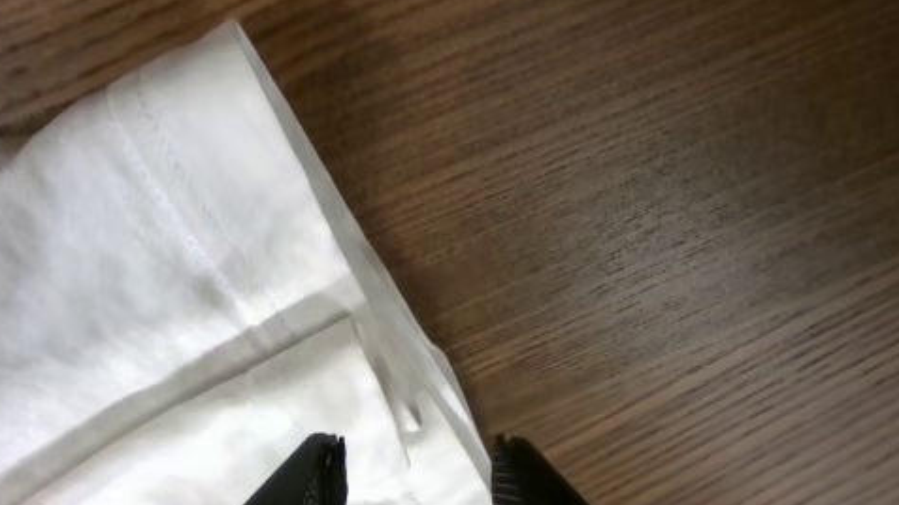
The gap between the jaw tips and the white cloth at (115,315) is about 82 mm.
